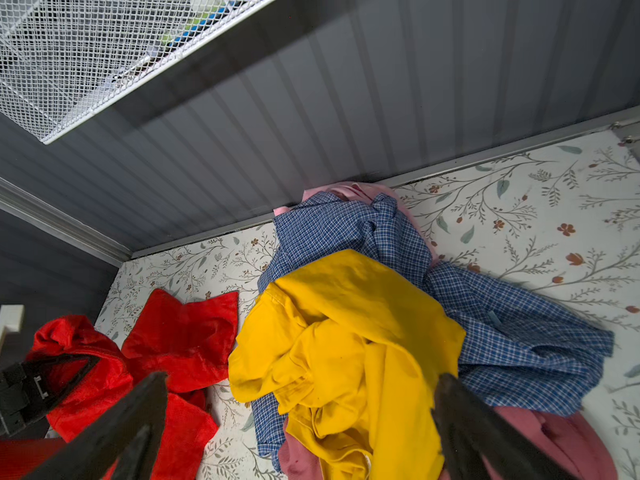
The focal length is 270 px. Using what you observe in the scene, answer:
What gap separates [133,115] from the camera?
0.436m

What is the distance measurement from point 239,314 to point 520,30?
575 mm

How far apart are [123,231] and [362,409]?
78.1 cm

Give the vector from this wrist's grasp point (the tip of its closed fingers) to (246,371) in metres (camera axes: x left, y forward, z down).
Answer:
(0.100, 0.292, 0.129)

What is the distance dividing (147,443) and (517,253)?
43.3 centimetres

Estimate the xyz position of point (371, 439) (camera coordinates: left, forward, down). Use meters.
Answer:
(-0.047, 0.261, 0.175)

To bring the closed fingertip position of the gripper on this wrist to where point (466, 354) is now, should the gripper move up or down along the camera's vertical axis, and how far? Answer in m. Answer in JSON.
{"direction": "down", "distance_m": 0.066}

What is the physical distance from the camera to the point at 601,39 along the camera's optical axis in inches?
13.98

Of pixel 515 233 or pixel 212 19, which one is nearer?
pixel 212 19

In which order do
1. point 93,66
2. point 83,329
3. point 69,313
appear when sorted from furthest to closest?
point 69,313
point 83,329
point 93,66

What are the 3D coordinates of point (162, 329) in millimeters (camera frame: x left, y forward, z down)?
(344, 565, 182)

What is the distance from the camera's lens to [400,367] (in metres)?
0.226

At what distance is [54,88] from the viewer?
28.6 centimetres

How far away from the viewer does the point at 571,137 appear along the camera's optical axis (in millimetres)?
436

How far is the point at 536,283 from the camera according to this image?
35.2 cm

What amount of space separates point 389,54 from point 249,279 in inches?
16.97

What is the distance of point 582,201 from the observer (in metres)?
0.376

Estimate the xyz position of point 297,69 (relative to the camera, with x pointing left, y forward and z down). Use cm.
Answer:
(3.3, 37.9, -22.9)

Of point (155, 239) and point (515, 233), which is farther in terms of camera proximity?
point (155, 239)

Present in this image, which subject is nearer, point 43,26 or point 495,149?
point 43,26

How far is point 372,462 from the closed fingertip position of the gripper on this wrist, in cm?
20.9

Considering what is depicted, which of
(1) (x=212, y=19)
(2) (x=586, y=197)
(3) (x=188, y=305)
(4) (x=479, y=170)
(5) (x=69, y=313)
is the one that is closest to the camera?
(1) (x=212, y=19)

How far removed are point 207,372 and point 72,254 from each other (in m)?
0.580

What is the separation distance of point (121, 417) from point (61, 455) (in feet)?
0.041

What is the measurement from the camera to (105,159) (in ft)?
1.686

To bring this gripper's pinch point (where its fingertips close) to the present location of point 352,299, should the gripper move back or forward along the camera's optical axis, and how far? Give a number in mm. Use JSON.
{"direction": "forward", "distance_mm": 176}

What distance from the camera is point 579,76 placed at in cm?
39.2
